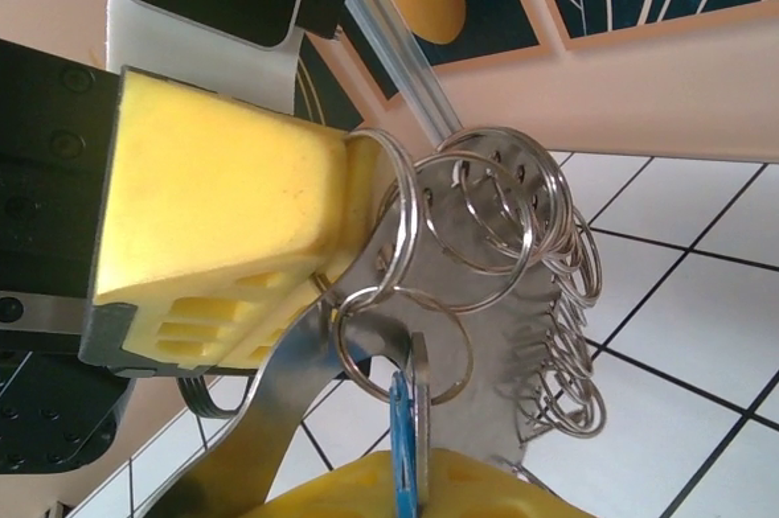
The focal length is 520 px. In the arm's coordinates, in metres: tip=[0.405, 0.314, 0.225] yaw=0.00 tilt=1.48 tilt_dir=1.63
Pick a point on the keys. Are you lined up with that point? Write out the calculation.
Keys: at (401, 422)
Spot straight below the gripper: (411, 480)
Offset right in the picture: about 0.009 m
Offset up in the picture: about -0.006 m (as if seen from straight overhead; perspective puts the point's pixel above the landing spot)
Picture right, in the arm's axes = (cos(yaw), sin(yaw)) = (cos(0.00), sin(0.00)) = (1.000, 0.000)
Picture up, in the arm's axes = (-sin(yaw), cos(yaw)) = (0.000, 1.000)
Move = offset right * picture right + offset up * picture up = 0.009 * (1.000, 0.000) + (-0.006) * (0.000, 1.000) = (0.009, -0.006) m
Target = tip + move = (0.405, 0.314) + (0.009, -0.006) = (0.414, 0.308) m
Length of the move = sqrt(0.009^2 + (-0.006)^2) = 0.011 m
Lined up (within 0.02 m)? 0.011 < 0.02, so yes
